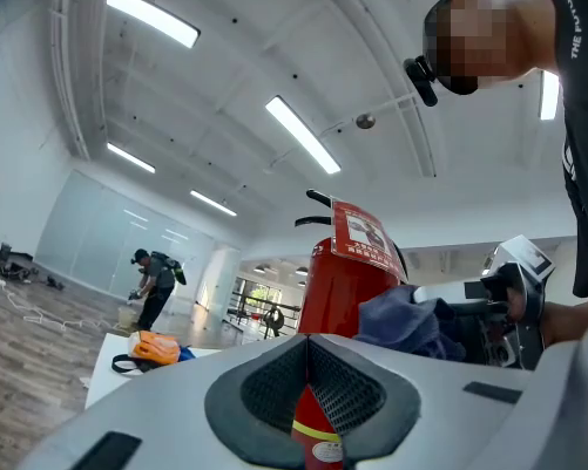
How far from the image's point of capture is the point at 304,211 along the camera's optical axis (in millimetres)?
4379

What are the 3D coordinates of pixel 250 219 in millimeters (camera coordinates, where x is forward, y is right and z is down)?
(6025, -1489, -530)

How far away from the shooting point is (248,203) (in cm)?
515.1

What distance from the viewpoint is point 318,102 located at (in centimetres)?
224.9

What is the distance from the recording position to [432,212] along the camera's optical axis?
7.550 feet

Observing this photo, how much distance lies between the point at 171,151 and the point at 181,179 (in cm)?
104.0

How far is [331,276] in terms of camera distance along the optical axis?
199 mm

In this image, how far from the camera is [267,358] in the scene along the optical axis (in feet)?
0.255

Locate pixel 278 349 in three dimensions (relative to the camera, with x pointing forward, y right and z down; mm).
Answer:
(87, -9, 64)

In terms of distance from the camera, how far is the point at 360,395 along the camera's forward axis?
0.195 ft

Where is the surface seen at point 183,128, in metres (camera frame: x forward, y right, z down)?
(3.215, -2.369, -2.302)

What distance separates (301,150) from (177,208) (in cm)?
373.3

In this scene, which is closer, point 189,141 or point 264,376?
point 264,376

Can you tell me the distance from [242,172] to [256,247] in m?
2.220

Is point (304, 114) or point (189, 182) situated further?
point (189, 182)

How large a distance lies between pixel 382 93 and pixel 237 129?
257.8 centimetres

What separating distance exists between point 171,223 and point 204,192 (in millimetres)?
1263

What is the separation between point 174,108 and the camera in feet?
9.023

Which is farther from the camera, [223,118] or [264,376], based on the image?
[223,118]

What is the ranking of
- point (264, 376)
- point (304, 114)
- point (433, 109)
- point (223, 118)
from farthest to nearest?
point (223, 118) > point (304, 114) > point (433, 109) > point (264, 376)

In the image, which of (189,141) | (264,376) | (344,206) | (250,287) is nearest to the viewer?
(264,376)

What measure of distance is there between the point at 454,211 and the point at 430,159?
34.33 inches

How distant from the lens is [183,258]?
4.569m
